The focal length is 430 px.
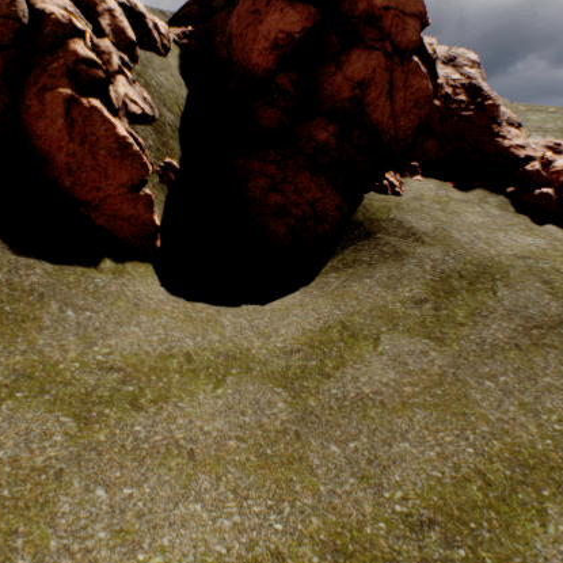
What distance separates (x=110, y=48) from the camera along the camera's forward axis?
9.96 metres

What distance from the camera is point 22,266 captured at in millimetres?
7345

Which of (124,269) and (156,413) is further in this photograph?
(124,269)

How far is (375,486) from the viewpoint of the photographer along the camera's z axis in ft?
19.7

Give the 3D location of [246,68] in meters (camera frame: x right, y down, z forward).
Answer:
(-1.17, -7.01, 13.70)

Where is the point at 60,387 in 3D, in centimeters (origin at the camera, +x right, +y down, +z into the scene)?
(-311, 147, 599)

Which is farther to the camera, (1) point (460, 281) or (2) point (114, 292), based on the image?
(1) point (460, 281)

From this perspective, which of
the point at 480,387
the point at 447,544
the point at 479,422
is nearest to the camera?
the point at 447,544

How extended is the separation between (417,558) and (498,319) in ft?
16.1

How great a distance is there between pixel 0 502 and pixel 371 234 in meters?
9.16

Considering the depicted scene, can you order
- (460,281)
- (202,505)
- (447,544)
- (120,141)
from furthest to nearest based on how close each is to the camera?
(460,281) → (120,141) → (447,544) → (202,505)

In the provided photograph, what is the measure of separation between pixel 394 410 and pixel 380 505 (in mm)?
1502

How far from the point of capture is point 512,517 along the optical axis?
587cm

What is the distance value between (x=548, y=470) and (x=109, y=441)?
5924mm

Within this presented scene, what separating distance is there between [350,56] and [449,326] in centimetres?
888

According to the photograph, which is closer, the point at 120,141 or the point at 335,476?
the point at 335,476

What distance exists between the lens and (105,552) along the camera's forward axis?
14.5 feet

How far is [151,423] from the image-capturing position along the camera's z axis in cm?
589

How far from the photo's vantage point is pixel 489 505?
5955mm

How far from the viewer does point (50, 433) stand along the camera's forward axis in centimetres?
536

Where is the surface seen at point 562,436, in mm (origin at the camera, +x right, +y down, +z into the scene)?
(4095, 2237, 6936)

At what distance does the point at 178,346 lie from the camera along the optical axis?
7.31 m

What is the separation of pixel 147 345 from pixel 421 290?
5598mm
